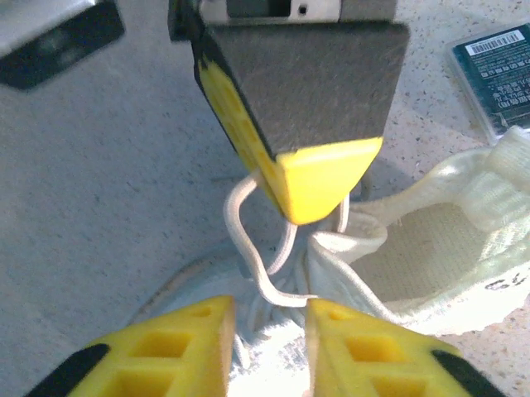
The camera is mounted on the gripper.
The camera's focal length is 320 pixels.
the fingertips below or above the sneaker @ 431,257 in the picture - Below
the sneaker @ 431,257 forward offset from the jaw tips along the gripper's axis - 8.7 cm
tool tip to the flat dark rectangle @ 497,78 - 22.5 cm
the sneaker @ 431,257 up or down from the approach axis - Down
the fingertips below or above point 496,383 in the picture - Above
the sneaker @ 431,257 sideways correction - Right 9.5 cm
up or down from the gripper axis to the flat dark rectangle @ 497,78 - Up
